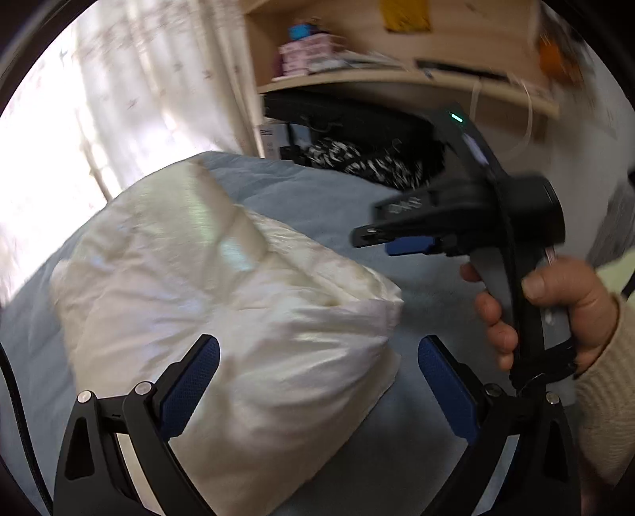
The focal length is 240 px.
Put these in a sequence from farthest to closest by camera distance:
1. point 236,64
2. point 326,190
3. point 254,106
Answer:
point 254,106 > point 236,64 > point 326,190

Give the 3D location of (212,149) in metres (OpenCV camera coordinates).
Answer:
(-0.532, -0.608, 1.072)

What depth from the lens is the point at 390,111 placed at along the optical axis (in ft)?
2.233

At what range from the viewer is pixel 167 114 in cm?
85.9

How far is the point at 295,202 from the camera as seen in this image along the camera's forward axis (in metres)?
0.492

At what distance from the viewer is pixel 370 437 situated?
0.177m

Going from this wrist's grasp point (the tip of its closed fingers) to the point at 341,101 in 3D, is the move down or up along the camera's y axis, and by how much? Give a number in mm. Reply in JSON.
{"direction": "up", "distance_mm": 647}

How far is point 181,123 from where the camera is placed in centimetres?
93.0

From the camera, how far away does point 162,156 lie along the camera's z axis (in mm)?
973

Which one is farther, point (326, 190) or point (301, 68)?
point (301, 68)

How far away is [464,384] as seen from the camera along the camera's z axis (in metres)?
0.072

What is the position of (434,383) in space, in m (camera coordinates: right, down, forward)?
(0.056, 0.054, 0.096)

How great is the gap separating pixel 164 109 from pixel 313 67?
741 millimetres

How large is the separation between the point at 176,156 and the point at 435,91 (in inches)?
48.44

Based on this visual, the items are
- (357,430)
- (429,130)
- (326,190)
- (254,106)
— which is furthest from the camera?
(254,106)

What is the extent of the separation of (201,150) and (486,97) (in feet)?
4.309

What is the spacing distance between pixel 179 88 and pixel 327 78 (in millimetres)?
703

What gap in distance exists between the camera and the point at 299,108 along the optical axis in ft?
2.643

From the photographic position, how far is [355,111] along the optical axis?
2.229 ft

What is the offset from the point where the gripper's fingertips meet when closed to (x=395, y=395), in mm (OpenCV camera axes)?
(77, 87, 72)

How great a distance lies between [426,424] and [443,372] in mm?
141

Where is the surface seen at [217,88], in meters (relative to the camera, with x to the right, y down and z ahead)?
(-0.468, -0.851, 0.858)

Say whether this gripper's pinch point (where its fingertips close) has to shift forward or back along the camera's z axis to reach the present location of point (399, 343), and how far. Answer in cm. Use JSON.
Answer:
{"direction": "forward", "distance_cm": 11.2}

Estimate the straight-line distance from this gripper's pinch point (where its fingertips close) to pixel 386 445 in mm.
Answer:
143

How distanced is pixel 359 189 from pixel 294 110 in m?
0.583

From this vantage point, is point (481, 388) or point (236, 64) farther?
point (236, 64)

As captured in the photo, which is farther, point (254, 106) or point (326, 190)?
point (254, 106)
